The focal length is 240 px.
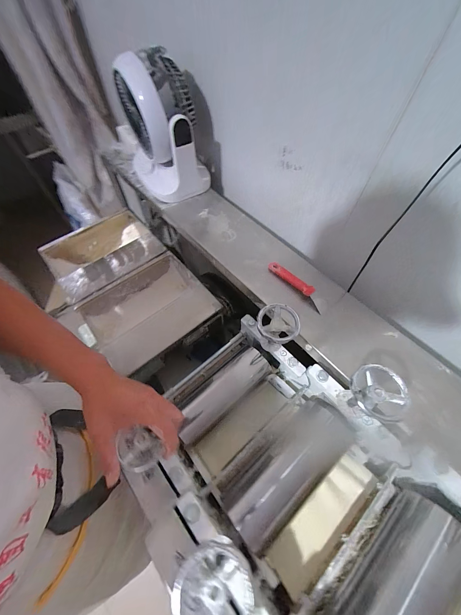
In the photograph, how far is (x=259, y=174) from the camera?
1.144 meters

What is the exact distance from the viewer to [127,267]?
0.638 m

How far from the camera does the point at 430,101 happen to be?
33.7cm

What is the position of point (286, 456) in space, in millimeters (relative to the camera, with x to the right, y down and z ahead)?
(93, 245, 403)

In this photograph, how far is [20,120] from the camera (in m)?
1.181

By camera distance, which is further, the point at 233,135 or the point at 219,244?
the point at 233,135

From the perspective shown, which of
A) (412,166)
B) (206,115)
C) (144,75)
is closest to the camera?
(412,166)

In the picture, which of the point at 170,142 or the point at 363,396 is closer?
the point at 363,396

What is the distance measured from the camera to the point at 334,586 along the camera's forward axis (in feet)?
1.090

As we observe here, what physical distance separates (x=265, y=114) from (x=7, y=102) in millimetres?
1235

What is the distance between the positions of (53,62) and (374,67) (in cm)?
96.5

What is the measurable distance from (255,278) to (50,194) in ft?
5.849

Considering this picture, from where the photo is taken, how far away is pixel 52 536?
1.064ft

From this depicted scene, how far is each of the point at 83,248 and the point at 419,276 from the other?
0.931m

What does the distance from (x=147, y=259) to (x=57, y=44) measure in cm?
74.0

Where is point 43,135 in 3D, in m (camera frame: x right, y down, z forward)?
(-0.941, -0.866, 1.225)

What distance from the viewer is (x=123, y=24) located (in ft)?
1.345

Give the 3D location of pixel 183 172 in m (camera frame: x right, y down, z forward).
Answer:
(-0.123, -0.353, 0.639)

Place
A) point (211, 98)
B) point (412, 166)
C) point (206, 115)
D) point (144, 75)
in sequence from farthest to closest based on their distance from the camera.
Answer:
point (211, 98) → point (206, 115) → point (144, 75) → point (412, 166)

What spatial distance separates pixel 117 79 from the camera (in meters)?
0.493

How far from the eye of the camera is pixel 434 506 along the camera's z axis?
32.8cm

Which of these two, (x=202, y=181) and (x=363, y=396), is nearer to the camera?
(x=363, y=396)

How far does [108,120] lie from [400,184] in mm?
1038
